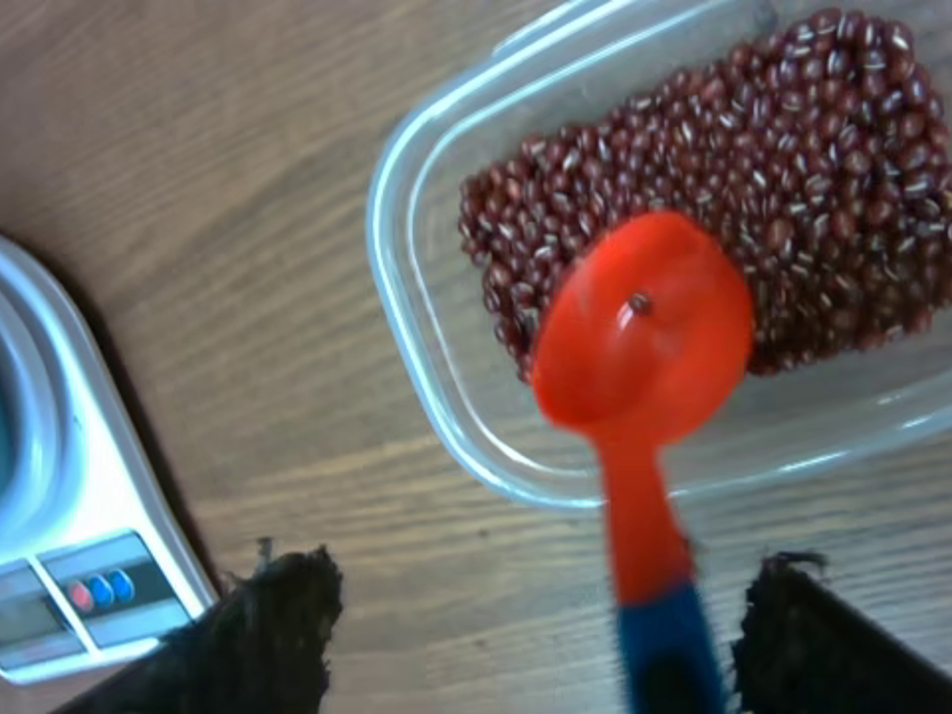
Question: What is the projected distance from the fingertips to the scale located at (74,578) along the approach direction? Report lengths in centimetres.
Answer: 15.8

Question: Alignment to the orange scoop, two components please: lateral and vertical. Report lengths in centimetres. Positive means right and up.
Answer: (2.2, 0.9)

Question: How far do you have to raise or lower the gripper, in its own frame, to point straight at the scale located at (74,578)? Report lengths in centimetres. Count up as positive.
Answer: -15.2

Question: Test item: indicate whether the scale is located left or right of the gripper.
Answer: left

